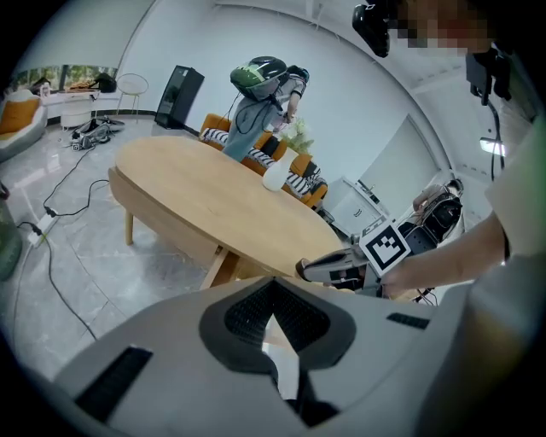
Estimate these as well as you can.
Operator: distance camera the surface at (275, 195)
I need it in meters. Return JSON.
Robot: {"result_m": 0.578}
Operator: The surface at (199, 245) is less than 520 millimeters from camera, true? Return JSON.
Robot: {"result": true}
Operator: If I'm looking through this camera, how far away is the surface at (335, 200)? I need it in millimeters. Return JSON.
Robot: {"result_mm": 1763}
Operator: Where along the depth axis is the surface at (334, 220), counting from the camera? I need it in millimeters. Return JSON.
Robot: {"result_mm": 1783}
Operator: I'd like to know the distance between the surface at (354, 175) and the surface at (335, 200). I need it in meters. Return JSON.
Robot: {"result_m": 0.620}
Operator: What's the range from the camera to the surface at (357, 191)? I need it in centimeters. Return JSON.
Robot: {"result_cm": 151.7}
